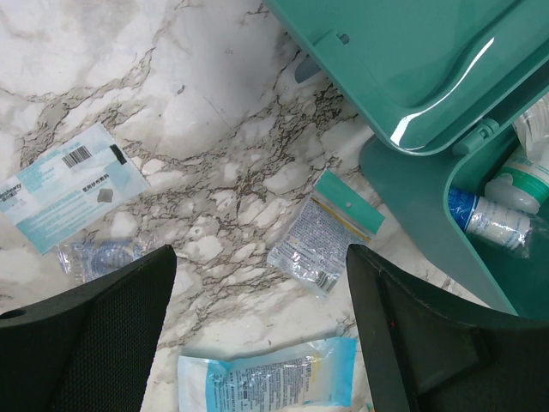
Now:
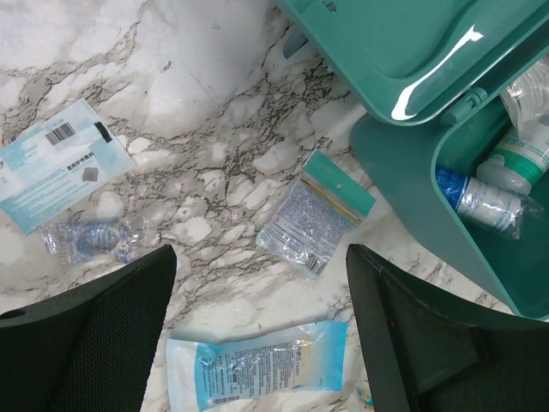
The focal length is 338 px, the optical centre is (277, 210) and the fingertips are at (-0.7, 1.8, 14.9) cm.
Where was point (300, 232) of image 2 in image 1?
[311, 250]
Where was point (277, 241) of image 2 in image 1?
[288, 259]
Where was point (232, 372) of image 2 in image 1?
[242, 389]
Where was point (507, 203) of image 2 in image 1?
[516, 223]
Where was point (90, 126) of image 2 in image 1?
[105, 149]
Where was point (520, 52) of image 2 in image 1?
[530, 84]
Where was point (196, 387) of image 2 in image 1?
[207, 404]
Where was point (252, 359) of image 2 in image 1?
[262, 375]
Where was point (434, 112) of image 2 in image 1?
[445, 143]
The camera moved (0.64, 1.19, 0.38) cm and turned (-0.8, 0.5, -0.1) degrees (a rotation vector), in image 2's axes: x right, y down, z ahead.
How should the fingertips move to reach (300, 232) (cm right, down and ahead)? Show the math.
In image 1: (311, 250)
Lens distortion: small
Without the rotation = (311, 250) rotated by (0.8, -0.5, 0.1) degrees = (308, 245)
Shift in y = 245 - 232 = 13 px
Pixels from centre = 245 - 210 = 35 px
Depth = (focal length · move down - pixels from centre · move ahead) / shift = (338 · 1.19 - 35 · 0.38) / 13 = (402.22 - 13.3) / 13 = 388.92 / 13 = 29.9 cm
Right of the camera = (x - centre x) · depth / focal length = (300 - 277) · 29.9 / 338 = 2.0 cm
Down from the camera = (y - centre y) · depth / focal length = (232 - 210) · 29.9 / 338 = 1.9 cm
From the fingertips = (right, down, depth) - fingertips = (2.0, 1.9, 29.9) - (-0.7, 1.8, 14.9) = (2.7, 0.1, 15.0) cm
Is that point where the fingertips would close? no
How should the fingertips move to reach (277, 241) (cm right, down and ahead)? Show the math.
In image 1: (288, 259)
Lens distortion: small
Without the rotation = (288, 259) rotated by (0.8, -0.5, 0.1) degrees = (285, 254)
Shift in y = 254 - 241 = 13 px
Pixels from centre = 254 - 210 = 44 px
Depth = (focal length · move down - pixels from centre · move ahead) / shift = (338 · 1.19 - 44 · 0.38) / 13 = (402.22 - 16.72) / 13 = 385.5 / 13 = 29.7 cm
Right of the camera = (x - centre x) · depth / focal length = (277 - 277) · 29.7 / 338 = 0.0 cm
Down from the camera = (y - centre y) · depth / focal length = (241 - 210) · 29.7 / 338 = 2.7 cm
From the fingertips = (right, down, depth) - fingertips = (0.0, 2.7, 29.7) - (-0.7, 1.8, 14.9) = (0.7, 0.9, 14.8) cm
Is that point where the fingertips would close? no
